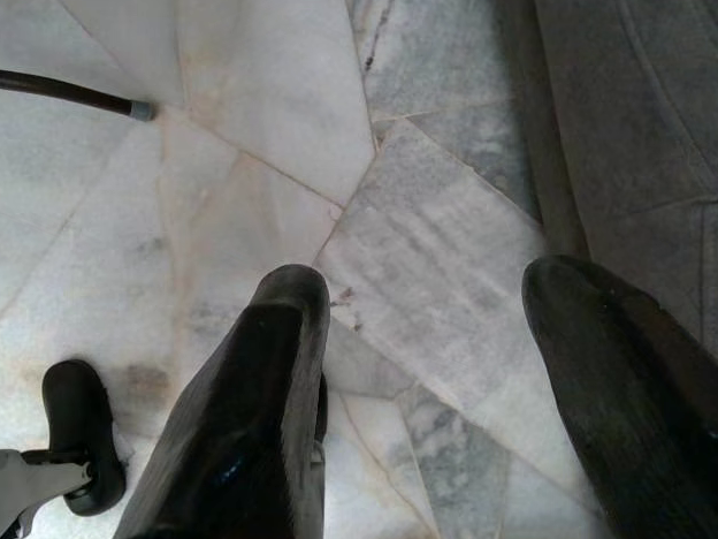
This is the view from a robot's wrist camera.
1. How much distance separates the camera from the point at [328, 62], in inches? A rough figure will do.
26
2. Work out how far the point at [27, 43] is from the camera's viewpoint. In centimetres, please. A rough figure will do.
64
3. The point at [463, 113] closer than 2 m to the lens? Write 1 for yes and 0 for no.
1
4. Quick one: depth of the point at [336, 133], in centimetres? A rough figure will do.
66
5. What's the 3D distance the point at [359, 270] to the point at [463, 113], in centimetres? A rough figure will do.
28
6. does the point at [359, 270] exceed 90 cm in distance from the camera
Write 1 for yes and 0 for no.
0
